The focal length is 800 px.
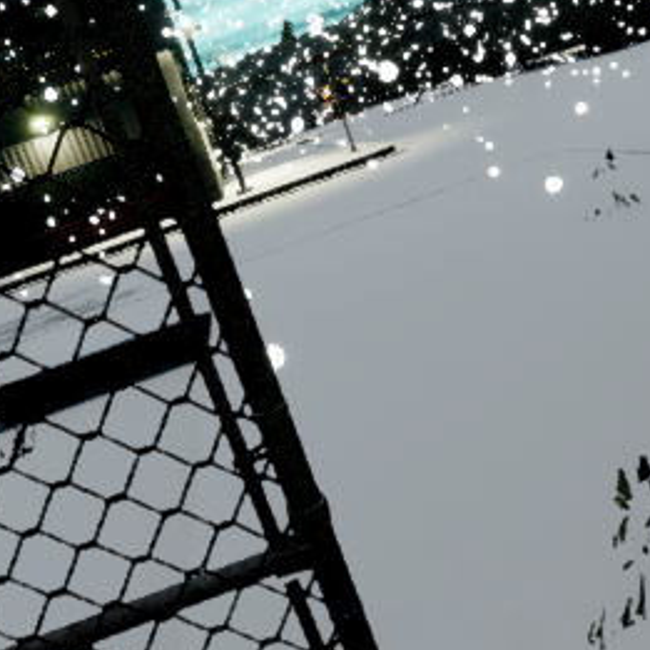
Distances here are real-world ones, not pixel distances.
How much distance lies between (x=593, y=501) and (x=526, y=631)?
659mm

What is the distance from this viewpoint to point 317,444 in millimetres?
4095

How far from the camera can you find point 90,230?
25247 millimetres

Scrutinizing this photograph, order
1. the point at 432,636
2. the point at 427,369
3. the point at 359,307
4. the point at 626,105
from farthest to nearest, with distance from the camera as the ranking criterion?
the point at 626,105
the point at 359,307
the point at 427,369
the point at 432,636

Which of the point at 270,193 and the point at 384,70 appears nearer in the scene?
the point at 384,70

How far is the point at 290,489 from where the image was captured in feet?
4.23

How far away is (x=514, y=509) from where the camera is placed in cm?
293

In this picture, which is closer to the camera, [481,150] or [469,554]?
[469,554]

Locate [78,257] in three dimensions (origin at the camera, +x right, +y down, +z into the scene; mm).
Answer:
(-6849, -1908, 22057)

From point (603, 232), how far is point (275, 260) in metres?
4.94

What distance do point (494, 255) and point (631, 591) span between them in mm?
4476

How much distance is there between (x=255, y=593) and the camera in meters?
3.01

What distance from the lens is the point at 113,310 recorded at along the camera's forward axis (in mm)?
10875

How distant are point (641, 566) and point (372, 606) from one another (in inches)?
33.9

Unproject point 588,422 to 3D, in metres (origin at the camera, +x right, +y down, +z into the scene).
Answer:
(1.10, 0.40, 3.36)

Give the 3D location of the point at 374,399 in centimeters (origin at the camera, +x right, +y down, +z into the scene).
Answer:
(27, 40, 440)

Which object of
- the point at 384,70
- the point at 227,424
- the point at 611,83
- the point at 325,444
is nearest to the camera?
the point at 227,424

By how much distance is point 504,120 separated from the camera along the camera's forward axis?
69.6 ft

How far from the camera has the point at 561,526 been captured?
2.75 meters

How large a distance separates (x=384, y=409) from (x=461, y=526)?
4.36 feet

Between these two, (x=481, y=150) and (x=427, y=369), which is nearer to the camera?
(x=427, y=369)

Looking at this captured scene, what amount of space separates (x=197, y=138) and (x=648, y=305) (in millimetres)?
21985

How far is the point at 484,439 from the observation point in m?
3.54
